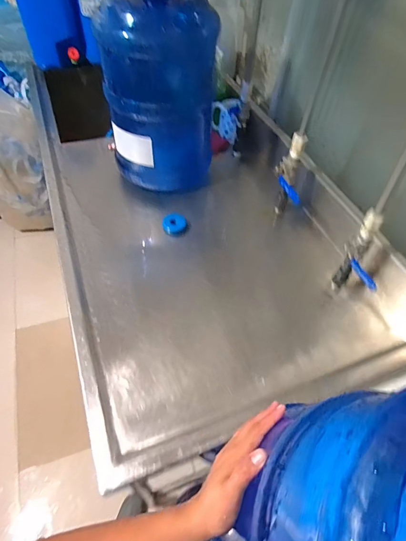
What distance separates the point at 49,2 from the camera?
1153 millimetres

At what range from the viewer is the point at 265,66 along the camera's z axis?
1.097m

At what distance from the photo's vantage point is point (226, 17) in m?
1.111

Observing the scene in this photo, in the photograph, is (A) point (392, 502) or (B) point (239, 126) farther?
(B) point (239, 126)

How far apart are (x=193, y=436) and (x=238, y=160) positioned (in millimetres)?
770

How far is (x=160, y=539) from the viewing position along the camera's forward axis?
1.103 ft

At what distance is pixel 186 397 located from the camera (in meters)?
0.569

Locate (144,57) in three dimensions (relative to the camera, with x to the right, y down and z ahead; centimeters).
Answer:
(-11.8, -43.2, 69.0)

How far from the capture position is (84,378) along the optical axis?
22.30 inches

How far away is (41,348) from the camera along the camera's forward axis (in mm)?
1442

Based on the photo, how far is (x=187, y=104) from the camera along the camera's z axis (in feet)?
2.550

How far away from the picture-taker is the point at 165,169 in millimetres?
823

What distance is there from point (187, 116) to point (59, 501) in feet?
4.188

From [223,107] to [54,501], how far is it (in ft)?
4.546

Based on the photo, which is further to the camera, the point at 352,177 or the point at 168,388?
the point at 352,177

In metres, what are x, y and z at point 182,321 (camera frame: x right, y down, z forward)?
(-0.040, 0.101, 0.667)

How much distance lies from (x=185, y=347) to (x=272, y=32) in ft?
3.274

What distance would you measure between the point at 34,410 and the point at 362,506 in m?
1.501

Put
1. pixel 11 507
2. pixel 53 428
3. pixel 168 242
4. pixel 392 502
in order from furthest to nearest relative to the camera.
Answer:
pixel 53 428, pixel 11 507, pixel 168 242, pixel 392 502

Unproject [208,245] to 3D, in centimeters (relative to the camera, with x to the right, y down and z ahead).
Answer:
(1.4, -5.6, 77.1)

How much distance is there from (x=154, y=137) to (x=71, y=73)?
2.627ft

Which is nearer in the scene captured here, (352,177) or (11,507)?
(352,177)

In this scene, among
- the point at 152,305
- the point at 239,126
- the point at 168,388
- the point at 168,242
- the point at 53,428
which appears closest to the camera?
the point at 168,388
